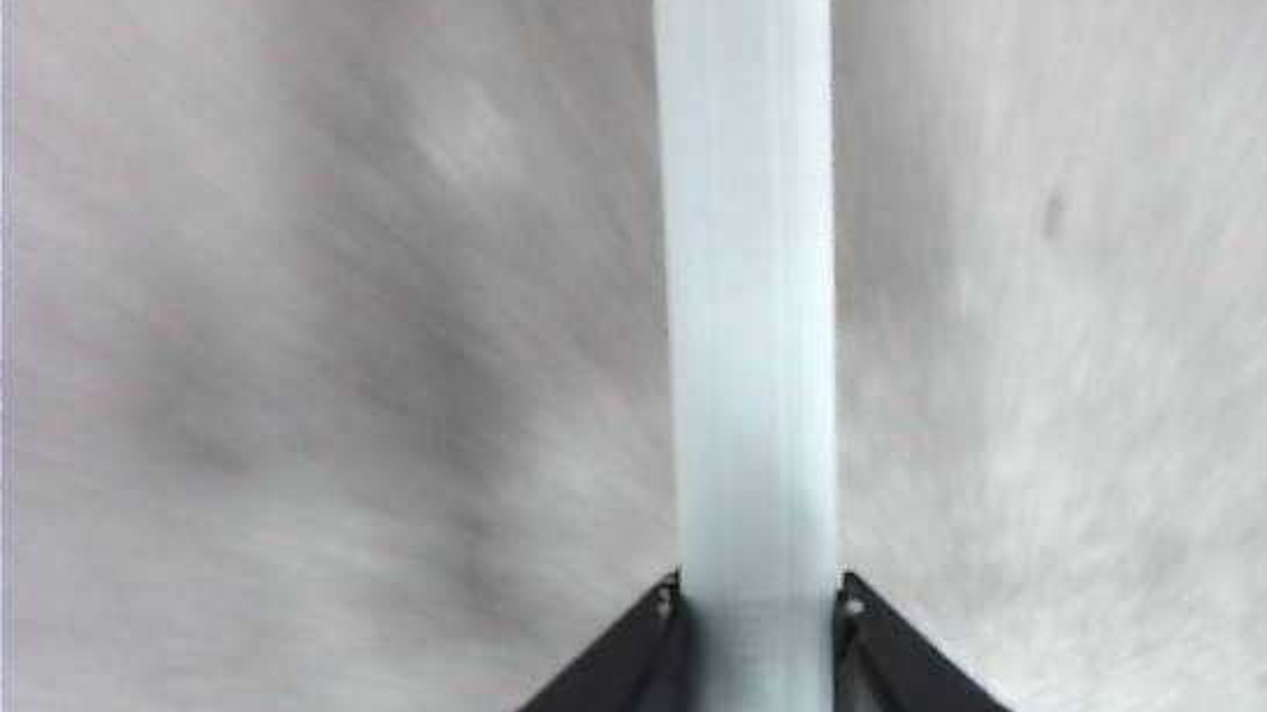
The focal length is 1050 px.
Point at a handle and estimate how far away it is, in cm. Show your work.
Pixel: (743, 304)
Edge pixels: (671, 369), (833, 367)
Size in pixels = √((833 - 671)² + (369 - 367)²) = 162 px
Physical size ≈ 1.7 cm
Distance from the camera = focal length · physical size / size in pixels = 1050 · 1.7 / 162 = 11.0 cm
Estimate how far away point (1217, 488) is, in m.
0.19
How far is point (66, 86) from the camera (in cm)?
18.0
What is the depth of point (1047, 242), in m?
0.19
